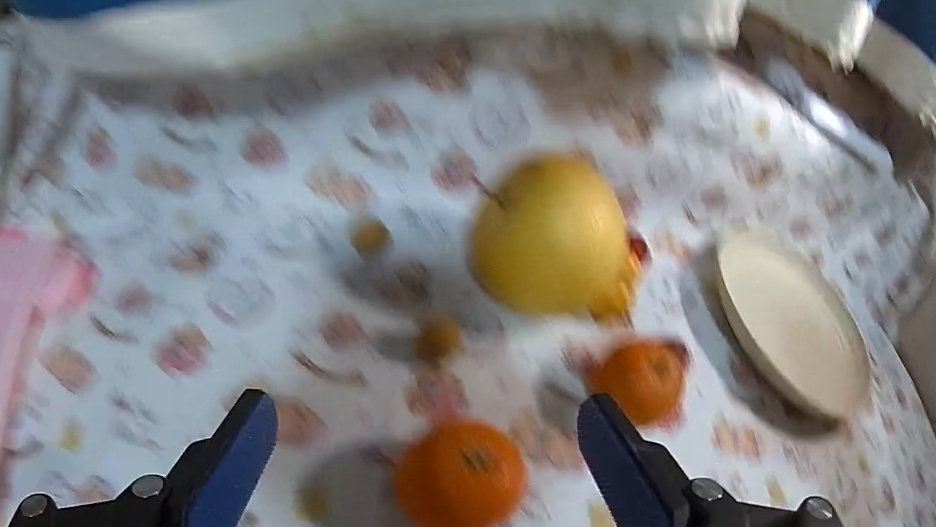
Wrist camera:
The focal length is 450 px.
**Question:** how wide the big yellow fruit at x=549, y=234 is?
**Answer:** 83 mm

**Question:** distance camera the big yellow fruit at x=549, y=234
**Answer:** 199 mm

